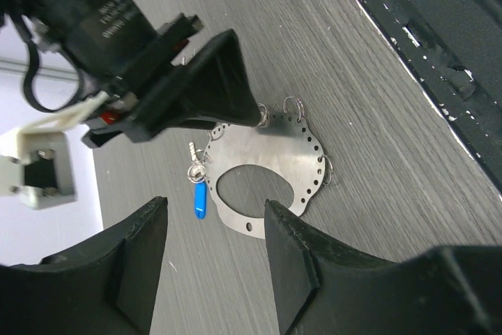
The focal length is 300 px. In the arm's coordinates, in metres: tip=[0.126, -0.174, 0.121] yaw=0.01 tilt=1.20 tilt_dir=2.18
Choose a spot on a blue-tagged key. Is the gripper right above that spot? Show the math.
Blue-tagged key: pixel (201, 186)
Going straight down, the gripper lands at: (348, 194)
Offset right in the picture ≈ -0.195 m
Offset up in the picture ≈ -0.002 m
Picture right, in the arm's axes = (cos(yaw), sin(yaw)) = (cos(0.01), sin(0.01)) = (1.000, 0.010)
Picture up, in the arm's axes = (-sin(yaw), cos(yaw)) = (-0.010, 1.000)
Move = offset right × picture right + offset up × picture up = -0.195 × (1.000, 0.010) + (-0.002) × (-0.010, 1.000) = (-0.195, -0.004) m
Target = tip + move = (0.126, -0.174) + (-0.195, -0.004) = (-0.069, -0.178) m
Distance to move = √((-0.195)² + (-0.004)²) = 0.195 m
Lined up (within 0.02 m)? 0.195 ≥ 0.02, so no
